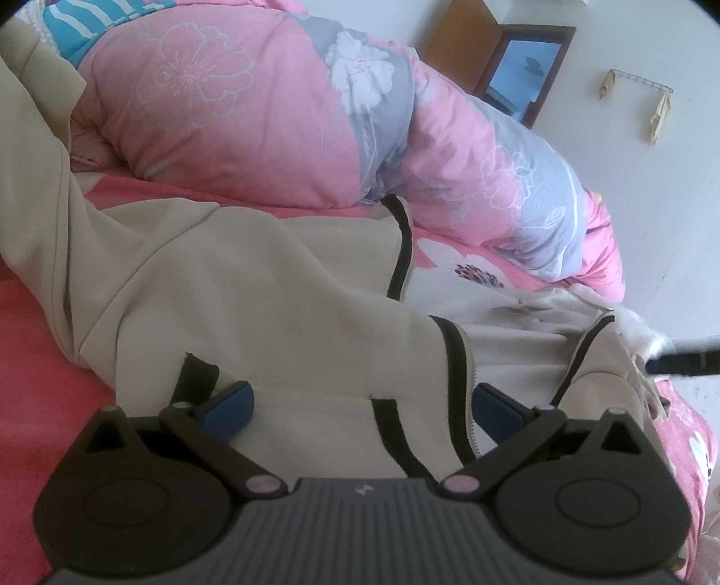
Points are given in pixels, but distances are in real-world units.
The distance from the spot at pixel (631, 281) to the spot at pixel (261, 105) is 63.3 inches.
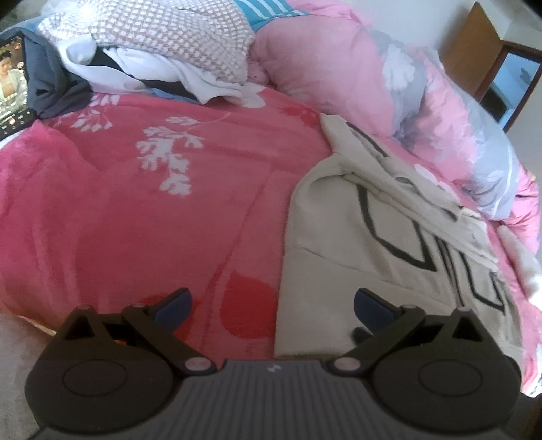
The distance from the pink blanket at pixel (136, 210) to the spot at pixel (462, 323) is 8.5 inches.
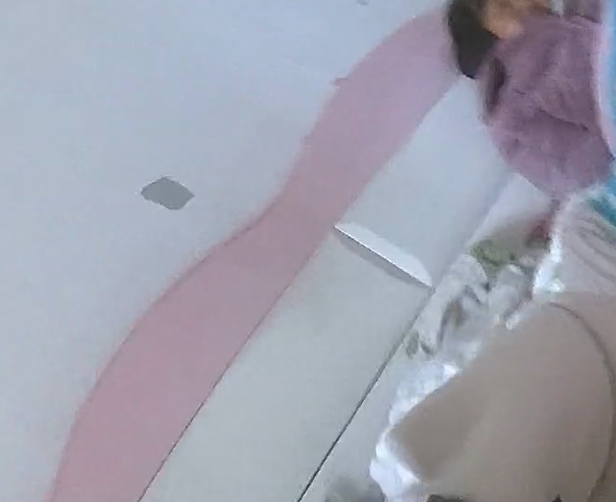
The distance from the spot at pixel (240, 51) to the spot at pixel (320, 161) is 11.4 inches.
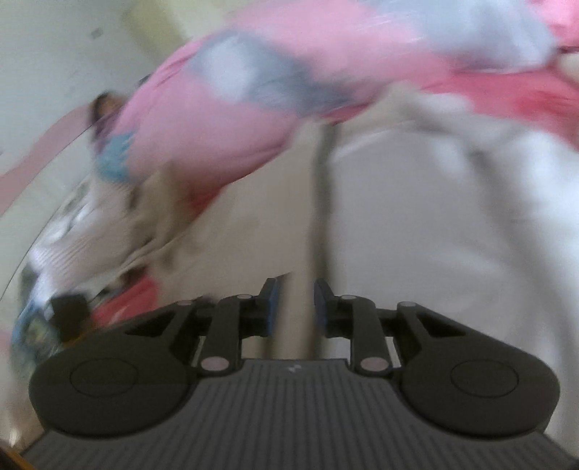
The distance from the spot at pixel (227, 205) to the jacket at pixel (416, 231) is 11.8 inches.
